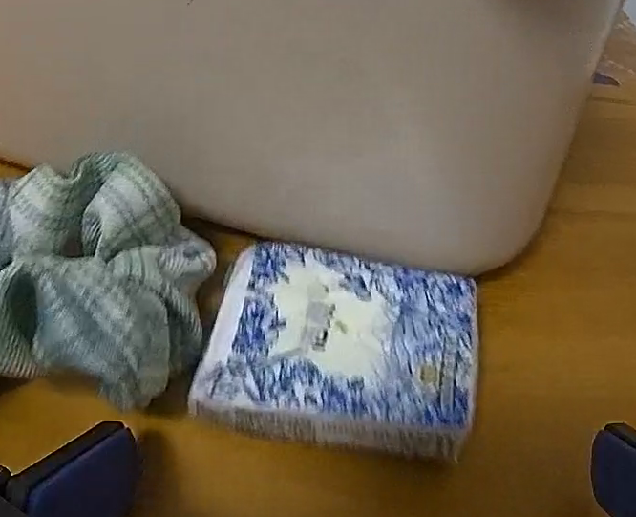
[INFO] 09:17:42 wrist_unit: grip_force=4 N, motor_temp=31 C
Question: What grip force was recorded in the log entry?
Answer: The recorded grip force was 4 N.

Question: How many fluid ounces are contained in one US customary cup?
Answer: Eight fluid ounces

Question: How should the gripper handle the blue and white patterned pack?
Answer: It should grasp the pack gently by its sides so as not to crush it.

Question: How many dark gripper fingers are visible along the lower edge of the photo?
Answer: Two gripper fingers

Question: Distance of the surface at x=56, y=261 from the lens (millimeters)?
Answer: Its depth is about 143 mm.

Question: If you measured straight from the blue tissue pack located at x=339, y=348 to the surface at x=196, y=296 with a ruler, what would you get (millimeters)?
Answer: Just about 47 mm.

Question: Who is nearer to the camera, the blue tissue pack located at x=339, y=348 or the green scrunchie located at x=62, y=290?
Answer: It looks like the green scrunchie is nearer.

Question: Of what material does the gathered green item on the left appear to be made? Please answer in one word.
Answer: Fabric

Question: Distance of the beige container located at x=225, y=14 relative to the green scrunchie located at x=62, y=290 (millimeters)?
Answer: I get 71 mm.

